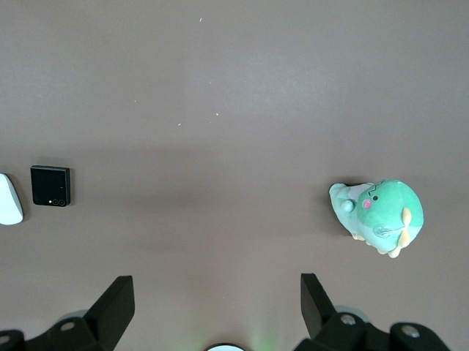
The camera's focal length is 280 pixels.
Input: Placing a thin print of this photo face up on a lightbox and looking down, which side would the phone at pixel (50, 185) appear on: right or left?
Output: Left.
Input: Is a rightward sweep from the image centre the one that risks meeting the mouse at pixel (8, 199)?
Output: No.
